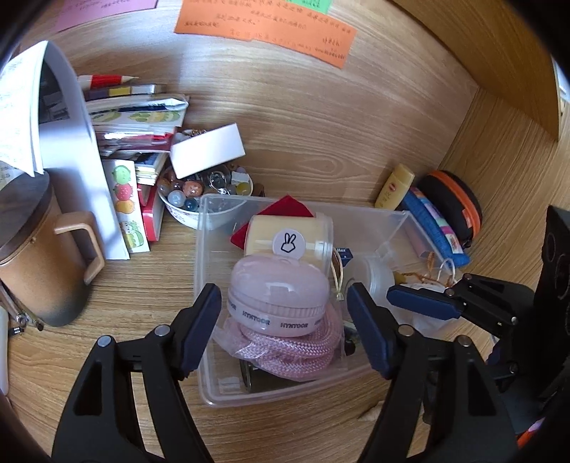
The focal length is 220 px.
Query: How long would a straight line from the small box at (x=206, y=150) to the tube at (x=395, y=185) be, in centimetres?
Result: 31 centimetres.
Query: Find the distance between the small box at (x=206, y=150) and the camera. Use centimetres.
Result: 19 centimetres.
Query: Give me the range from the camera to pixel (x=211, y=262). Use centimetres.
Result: 22 centimetres.
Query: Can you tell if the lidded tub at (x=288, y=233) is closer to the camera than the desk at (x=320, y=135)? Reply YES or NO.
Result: YES.
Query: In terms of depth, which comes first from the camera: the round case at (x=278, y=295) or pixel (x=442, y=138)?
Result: The round case at (x=278, y=295).
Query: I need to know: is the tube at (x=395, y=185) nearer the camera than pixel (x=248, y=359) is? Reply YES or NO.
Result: NO.
